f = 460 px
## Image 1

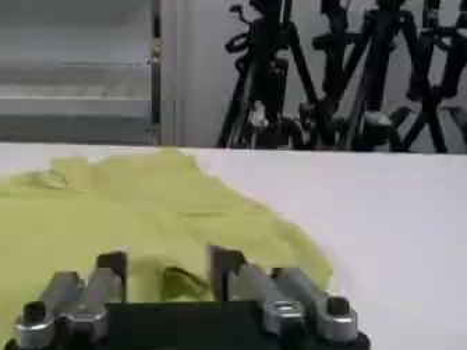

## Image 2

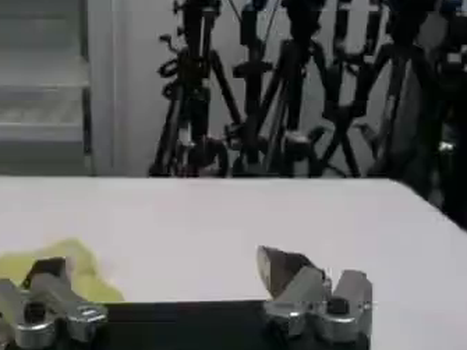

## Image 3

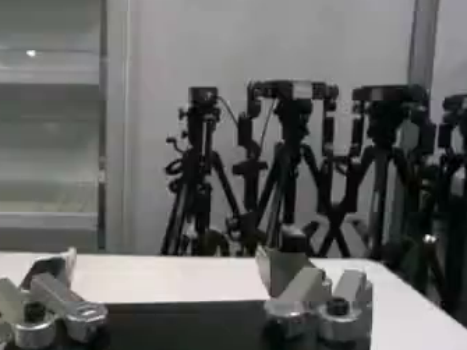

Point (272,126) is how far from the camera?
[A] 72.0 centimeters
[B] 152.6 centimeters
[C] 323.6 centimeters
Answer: B
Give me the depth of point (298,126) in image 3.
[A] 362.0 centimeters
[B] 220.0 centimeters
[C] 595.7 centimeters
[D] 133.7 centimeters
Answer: D
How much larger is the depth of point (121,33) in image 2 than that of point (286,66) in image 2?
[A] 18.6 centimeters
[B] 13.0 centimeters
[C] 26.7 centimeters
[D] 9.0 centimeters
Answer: C
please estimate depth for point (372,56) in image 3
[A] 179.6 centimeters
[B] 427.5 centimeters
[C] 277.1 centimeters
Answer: A
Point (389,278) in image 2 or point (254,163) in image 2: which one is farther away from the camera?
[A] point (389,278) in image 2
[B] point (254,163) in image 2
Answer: B
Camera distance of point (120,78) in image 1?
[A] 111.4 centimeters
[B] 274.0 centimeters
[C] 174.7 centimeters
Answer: A
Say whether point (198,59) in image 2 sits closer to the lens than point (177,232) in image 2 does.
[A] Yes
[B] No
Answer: B
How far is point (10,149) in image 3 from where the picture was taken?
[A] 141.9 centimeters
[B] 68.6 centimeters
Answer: A
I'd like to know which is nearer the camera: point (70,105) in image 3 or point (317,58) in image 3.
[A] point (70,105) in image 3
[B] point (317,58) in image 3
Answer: A
